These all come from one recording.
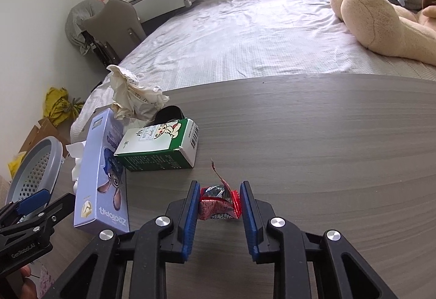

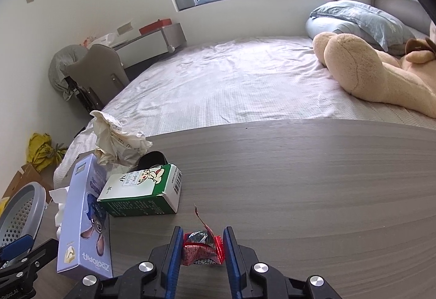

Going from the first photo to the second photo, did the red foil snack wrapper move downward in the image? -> yes
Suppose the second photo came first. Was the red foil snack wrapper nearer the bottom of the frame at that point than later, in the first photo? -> yes
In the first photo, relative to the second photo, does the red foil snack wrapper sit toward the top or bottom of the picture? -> top
